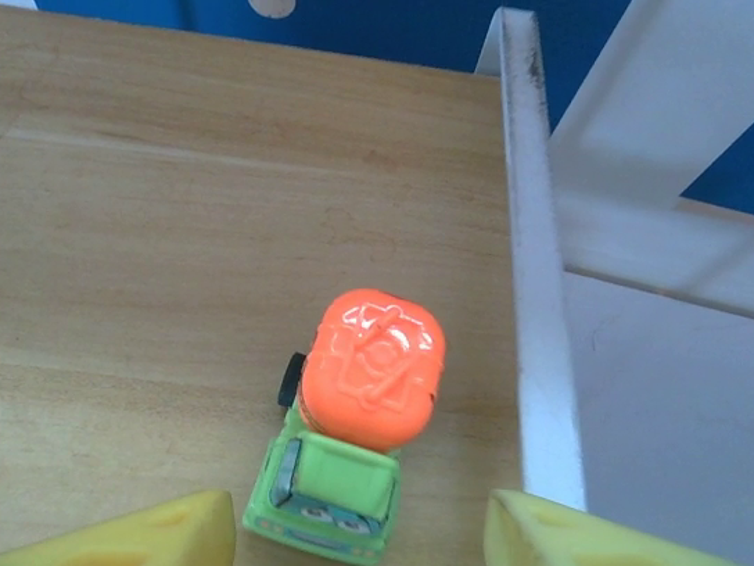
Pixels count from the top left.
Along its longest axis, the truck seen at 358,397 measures 5.4 centimetres.
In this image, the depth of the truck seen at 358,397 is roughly 9.7 centimetres.
